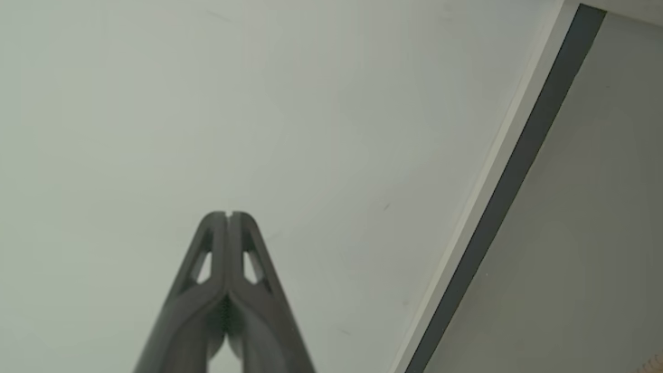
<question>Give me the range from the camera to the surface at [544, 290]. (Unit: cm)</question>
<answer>68.3 cm</answer>
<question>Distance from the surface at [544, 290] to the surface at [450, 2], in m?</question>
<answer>0.415 m</answer>
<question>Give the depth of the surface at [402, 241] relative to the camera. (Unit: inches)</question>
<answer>28.2 in</answer>
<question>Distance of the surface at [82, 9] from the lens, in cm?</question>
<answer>44.7 cm</answer>
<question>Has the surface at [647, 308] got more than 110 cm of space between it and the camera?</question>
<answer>No</answer>
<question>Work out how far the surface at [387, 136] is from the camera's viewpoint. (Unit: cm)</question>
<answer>62.0 cm</answer>
